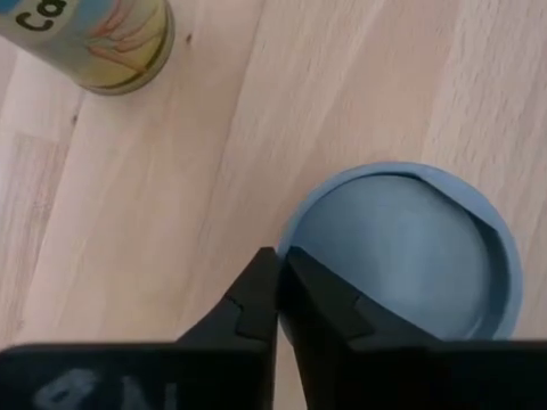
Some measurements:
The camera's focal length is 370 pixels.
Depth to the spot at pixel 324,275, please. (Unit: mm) roughly 86 millimetres
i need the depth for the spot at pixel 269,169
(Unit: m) roughly 0.140 metres
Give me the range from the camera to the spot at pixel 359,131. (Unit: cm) roughly 13.8 centimetres
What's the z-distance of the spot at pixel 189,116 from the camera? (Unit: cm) roughly 18.9 centimetres
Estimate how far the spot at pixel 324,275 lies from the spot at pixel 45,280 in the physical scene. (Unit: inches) roughly 6.9 inches
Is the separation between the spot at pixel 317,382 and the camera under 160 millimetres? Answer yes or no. yes
